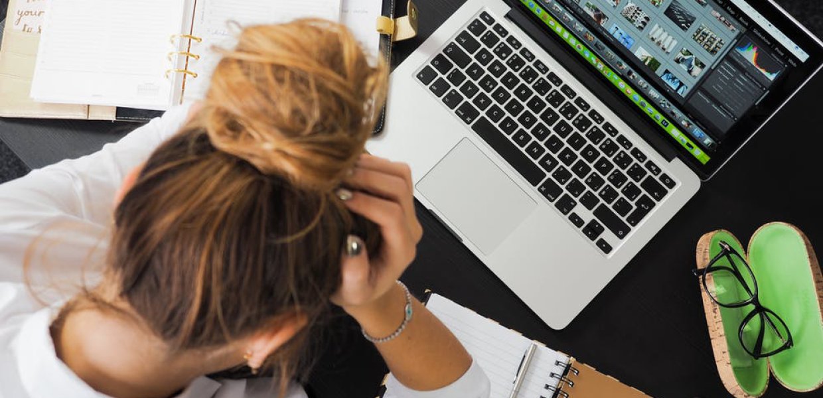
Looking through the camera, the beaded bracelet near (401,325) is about 71.1 centimetres away.
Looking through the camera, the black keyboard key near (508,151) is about 83.4 centimetres away.
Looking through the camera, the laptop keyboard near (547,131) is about 83.6 centimetres away.
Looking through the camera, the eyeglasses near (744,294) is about 81.5 centimetres away.
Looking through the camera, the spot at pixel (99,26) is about 80.6 centimetres away.
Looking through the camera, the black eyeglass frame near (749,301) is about 78.4 centimetres away.
